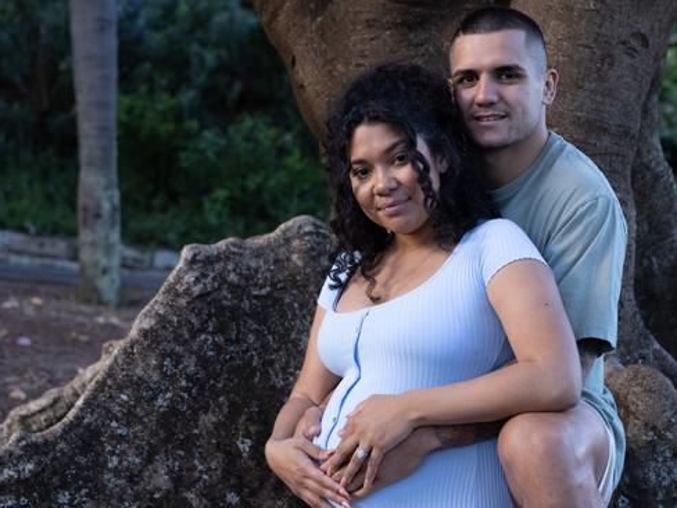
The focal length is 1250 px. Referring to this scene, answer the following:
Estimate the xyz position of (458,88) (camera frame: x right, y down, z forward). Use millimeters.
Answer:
(316, -436, 3289)

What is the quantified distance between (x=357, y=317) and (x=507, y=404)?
0.48 metres

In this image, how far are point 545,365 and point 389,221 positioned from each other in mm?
554

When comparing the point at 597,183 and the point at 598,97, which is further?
the point at 598,97

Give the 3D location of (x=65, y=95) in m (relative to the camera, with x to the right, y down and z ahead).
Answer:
(-3.32, -1.93, 15.25)

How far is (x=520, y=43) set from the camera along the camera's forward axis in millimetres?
3244

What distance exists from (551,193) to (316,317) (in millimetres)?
714

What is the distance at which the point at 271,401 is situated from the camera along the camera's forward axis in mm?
3928

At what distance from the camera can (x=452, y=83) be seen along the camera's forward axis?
331cm

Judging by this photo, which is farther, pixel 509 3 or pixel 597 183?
pixel 509 3

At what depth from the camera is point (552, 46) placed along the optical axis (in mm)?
4627

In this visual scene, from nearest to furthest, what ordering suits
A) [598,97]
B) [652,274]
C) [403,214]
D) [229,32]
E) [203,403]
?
[403,214] → [203,403] → [598,97] → [652,274] → [229,32]

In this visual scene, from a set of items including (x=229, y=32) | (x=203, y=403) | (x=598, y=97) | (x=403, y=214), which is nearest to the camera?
(x=403, y=214)

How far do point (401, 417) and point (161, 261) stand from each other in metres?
10.7

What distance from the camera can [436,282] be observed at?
10.1ft

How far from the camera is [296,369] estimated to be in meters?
3.98

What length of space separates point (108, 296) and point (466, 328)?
8.06 metres

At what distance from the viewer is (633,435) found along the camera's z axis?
3792 mm

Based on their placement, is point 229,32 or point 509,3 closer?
point 509,3

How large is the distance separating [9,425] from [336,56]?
6.49ft

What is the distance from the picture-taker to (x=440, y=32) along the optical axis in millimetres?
4911

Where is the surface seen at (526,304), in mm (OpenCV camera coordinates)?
(435, 117, 2893)

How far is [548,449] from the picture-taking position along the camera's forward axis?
286 centimetres
